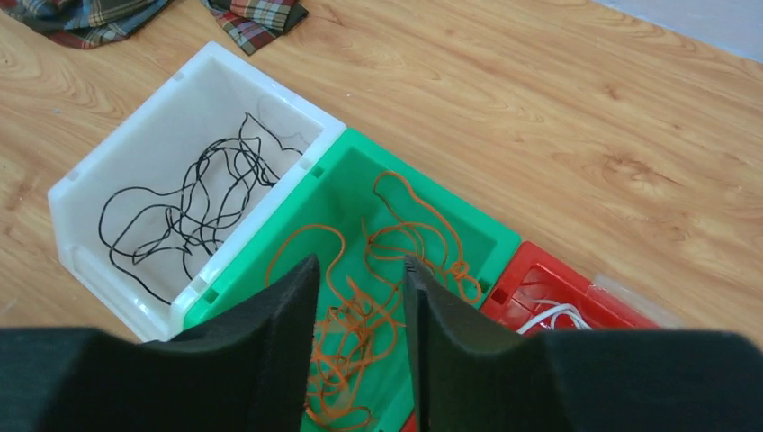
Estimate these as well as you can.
How far are the fingers' ends from the plaid cloth near (83, 24), in mm? Tell me briefly.
=> Something like 388 mm.
Along the direction of approach, how far does the white plastic bin near (189, 116) lie ahead of the tips, in mm? Tell me briefly.
=> Approx. 147 mm.
The green plastic bin near (332, 198), relative to the gripper: left side or right side? Tell me briefly.
=> Should be left.
Range to the green plastic bin near (332, 198), in mm? Tell me briefly.
=> About 243 mm.
Is the gripper currently to the right of the white plastic bin near (189, 116), so that it must move left? (yes/no)
=> Yes.
